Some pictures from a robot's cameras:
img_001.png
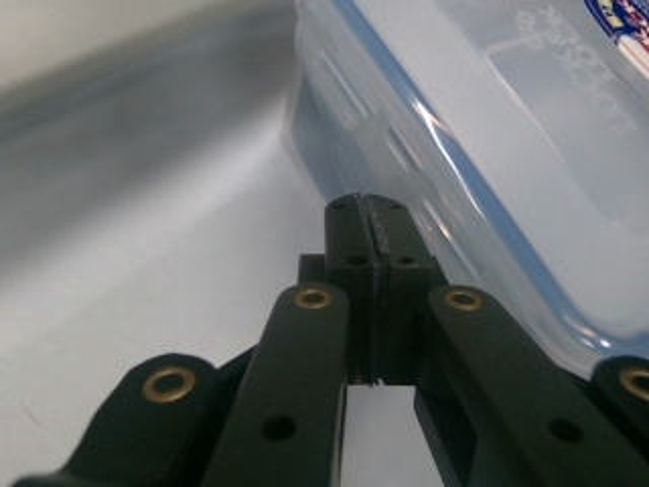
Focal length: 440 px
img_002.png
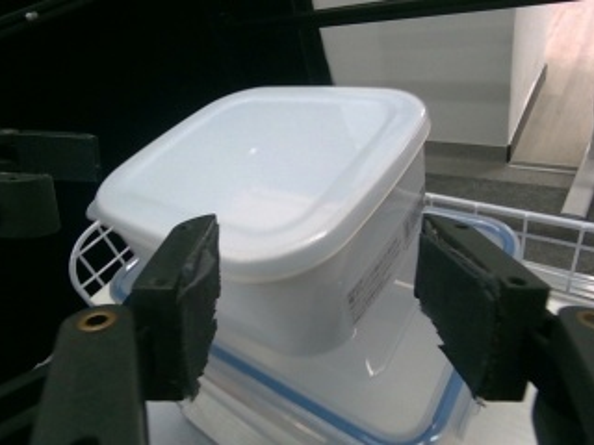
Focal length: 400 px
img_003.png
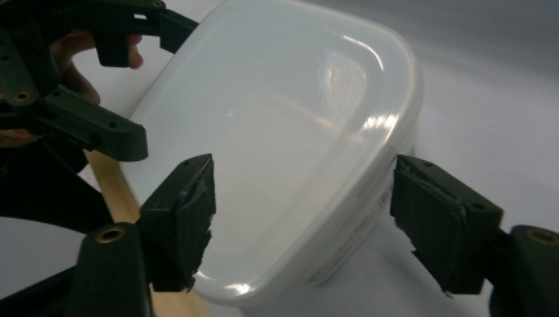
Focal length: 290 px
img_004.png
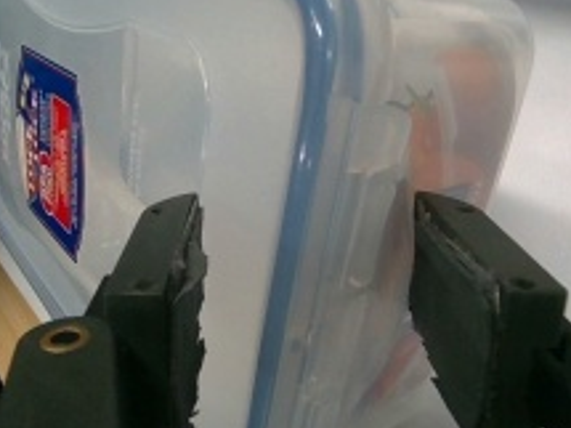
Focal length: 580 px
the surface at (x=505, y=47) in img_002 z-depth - 140cm
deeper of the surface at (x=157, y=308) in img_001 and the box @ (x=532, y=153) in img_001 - the box @ (x=532, y=153) in img_001
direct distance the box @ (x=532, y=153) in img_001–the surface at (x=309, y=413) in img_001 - 18cm
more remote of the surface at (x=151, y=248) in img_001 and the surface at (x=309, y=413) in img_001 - the surface at (x=151, y=248) in img_001
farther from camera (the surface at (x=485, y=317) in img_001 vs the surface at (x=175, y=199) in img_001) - the surface at (x=175, y=199) in img_001
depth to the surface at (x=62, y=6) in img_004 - 17cm
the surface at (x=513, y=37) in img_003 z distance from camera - 15cm
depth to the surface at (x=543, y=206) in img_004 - 17cm
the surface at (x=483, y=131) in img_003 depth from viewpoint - 13cm
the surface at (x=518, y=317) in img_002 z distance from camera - 7cm
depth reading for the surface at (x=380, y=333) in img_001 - 9cm
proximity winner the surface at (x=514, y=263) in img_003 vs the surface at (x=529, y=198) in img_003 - the surface at (x=514, y=263) in img_003
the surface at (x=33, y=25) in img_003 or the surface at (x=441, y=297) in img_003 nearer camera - the surface at (x=441, y=297) in img_003
